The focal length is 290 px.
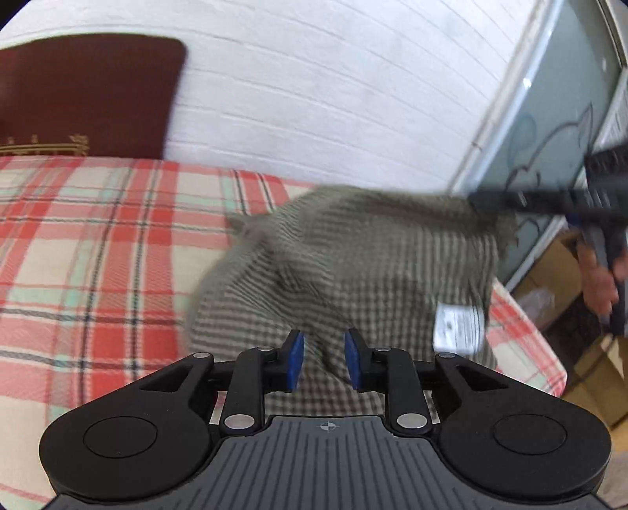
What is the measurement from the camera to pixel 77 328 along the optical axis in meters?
0.191

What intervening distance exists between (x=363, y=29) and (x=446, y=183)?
1.763ft

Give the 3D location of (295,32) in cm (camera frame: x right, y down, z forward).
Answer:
(-5.7, -44.9, 43.3)

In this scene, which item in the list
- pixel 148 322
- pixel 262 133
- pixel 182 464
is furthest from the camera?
pixel 262 133

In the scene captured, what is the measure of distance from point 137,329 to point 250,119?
46.7 centimetres

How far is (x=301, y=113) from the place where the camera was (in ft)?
1.835

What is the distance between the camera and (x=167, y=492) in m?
0.035

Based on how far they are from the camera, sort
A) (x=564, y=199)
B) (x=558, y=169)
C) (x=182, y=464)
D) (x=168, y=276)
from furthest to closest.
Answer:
(x=558, y=169)
(x=168, y=276)
(x=564, y=199)
(x=182, y=464)

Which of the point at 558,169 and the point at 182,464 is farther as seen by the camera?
the point at 558,169

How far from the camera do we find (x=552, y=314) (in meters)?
1.267

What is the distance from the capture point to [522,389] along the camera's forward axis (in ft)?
0.204

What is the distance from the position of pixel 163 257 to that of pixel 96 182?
220 mm

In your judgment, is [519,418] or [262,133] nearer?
[519,418]

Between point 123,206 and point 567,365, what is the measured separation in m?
2.153

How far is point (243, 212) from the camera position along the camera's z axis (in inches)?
17.39

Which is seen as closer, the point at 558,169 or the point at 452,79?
the point at 452,79

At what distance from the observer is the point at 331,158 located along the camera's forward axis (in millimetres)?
658

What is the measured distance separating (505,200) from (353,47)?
531 millimetres

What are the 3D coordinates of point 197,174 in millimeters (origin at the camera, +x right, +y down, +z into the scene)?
(-230, -165, 479)

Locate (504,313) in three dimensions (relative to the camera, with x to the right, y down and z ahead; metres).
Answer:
(0.359, 0.096, 0.504)

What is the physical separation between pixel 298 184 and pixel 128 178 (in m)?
0.334

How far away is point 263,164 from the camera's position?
0.607 metres

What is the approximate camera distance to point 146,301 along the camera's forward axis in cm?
25.3
